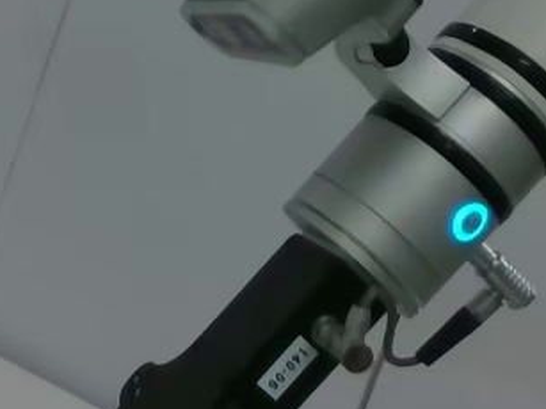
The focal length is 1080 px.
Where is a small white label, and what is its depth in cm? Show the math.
Location: (287, 374)
Opposite edges: (265, 393), (308, 344)
Size in the image = √((308 - 265)² + (393 - 344)²) = 65 px
True size ≈ 2.5 cm
Distance = focal length · true size / size in the image = 1080 · 2.5 / 65 = 41.5 cm
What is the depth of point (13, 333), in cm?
102.3
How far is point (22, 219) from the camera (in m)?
1.033
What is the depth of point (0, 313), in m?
1.033
